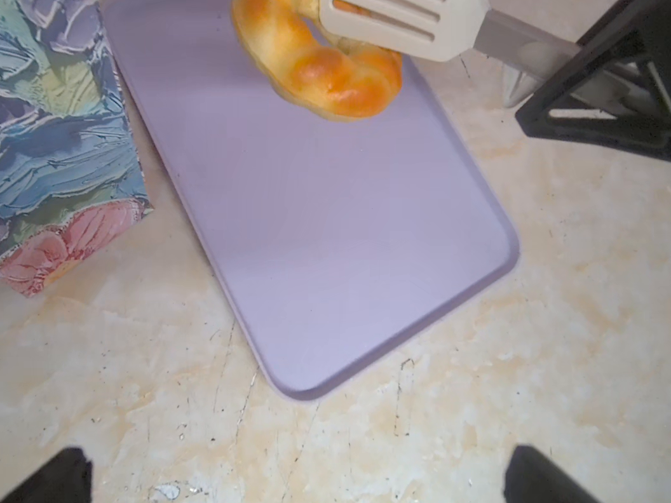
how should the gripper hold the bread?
Lightly, so it doesn't get squashed.

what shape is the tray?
It's a flat rectangle with rounded corners and a shallow raised rim.

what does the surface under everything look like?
It's a cream, marble-like surface with tan patches and dark specks.

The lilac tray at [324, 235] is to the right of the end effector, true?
yes

